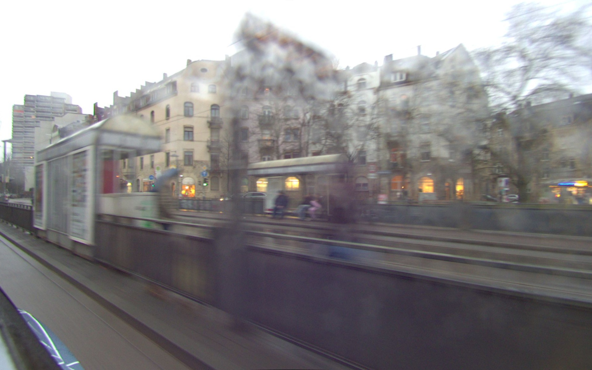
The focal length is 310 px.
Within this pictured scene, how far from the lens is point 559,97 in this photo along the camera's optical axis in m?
16.4

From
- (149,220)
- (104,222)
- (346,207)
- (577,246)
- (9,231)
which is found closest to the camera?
(346,207)

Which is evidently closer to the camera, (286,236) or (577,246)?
(577,246)

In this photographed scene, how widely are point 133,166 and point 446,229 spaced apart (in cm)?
982

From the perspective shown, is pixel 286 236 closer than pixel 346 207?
No

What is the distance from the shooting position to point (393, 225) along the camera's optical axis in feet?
39.6

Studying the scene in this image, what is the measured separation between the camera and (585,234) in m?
8.37

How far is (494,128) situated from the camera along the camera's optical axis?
20.7 metres

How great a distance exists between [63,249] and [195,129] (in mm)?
38711

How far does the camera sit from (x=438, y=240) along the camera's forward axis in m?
9.10

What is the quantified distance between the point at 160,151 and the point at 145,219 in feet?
8.13

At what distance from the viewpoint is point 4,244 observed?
888cm

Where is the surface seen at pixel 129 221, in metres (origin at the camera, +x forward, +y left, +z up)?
(4.87, 2.55, -0.58)

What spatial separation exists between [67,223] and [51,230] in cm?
78

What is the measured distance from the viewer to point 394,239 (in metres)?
9.61

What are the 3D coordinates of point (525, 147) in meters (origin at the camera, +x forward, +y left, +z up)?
(19.83, -15.11, 2.30)

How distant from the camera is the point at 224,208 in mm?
19102

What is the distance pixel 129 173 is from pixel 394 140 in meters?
26.1

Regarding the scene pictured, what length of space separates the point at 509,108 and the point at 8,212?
2546cm

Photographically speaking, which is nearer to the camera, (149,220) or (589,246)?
(149,220)

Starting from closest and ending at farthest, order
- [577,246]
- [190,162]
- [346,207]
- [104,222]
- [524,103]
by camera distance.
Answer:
[346,207] < [104,222] < [577,246] < [524,103] < [190,162]

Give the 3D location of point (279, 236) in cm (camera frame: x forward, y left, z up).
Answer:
(1488, 58, -249)

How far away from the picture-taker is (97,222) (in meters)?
5.77
